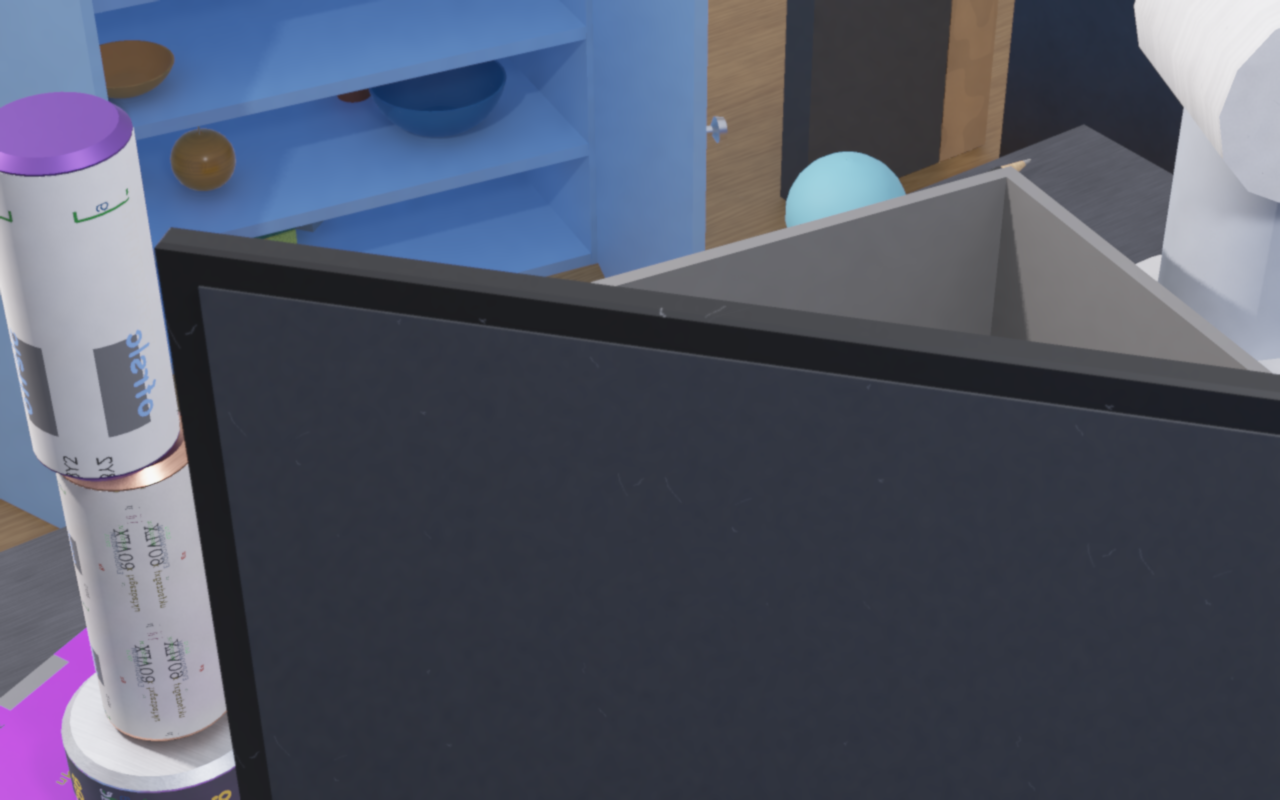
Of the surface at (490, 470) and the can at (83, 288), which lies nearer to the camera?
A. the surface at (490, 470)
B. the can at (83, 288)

A

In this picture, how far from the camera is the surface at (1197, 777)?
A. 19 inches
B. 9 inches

A

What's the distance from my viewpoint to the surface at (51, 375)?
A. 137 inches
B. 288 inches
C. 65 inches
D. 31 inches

D

